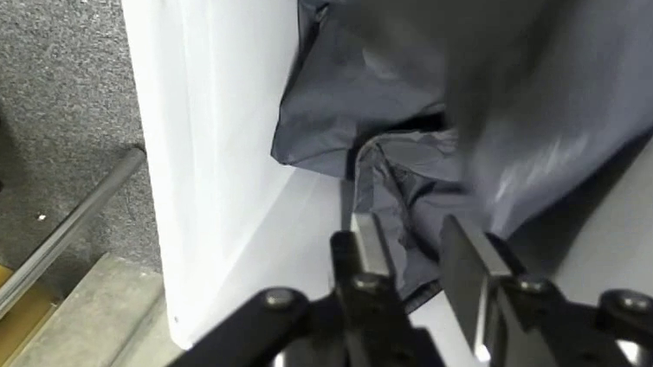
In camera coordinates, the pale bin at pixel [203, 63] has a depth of 453 mm.
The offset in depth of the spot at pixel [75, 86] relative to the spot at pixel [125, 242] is -432 mm.
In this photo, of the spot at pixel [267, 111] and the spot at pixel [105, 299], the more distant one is the spot at pixel [105, 299].
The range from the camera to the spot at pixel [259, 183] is 701 mm.
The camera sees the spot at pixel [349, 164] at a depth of 637 mm.
